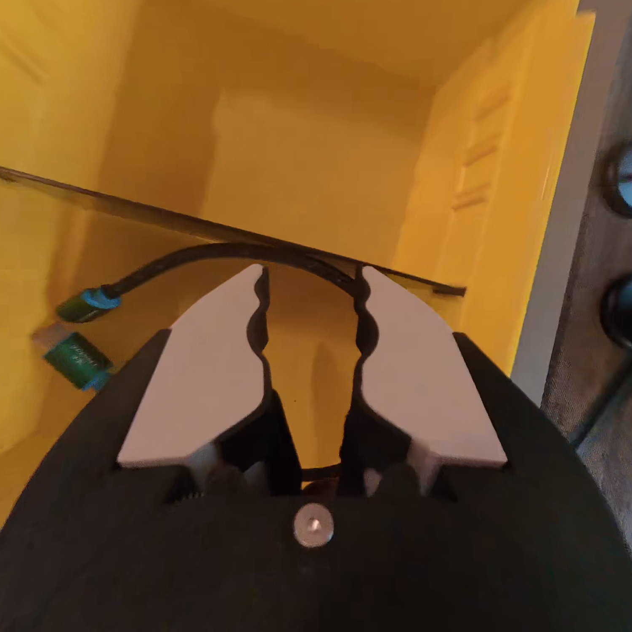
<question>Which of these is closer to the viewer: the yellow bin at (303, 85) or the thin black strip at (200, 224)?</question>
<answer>thin black strip</answer>
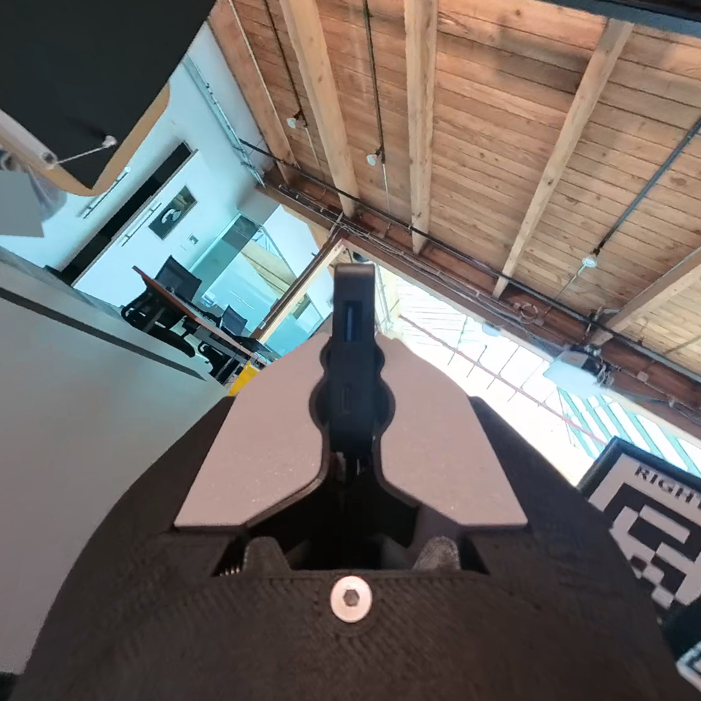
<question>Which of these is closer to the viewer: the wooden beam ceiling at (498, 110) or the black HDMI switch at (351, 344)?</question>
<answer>black HDMI switch</answer>
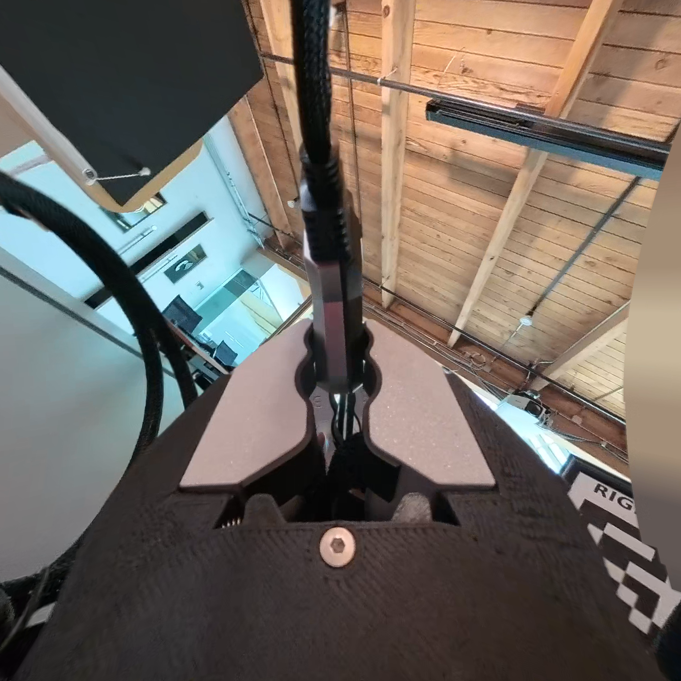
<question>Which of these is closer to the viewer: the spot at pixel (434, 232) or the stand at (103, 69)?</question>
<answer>stand at (103, 69)</answer>
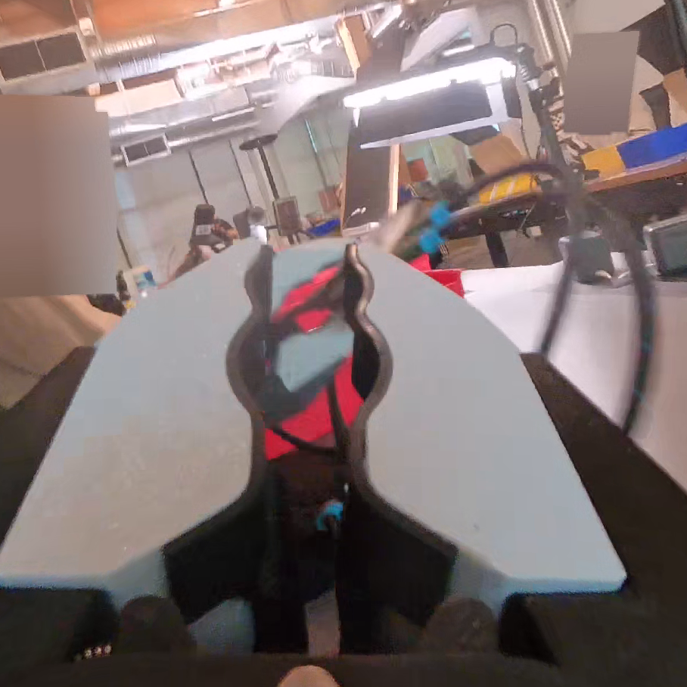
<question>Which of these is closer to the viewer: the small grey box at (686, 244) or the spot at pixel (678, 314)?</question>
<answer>spot at pixel (678, 314)</answer>
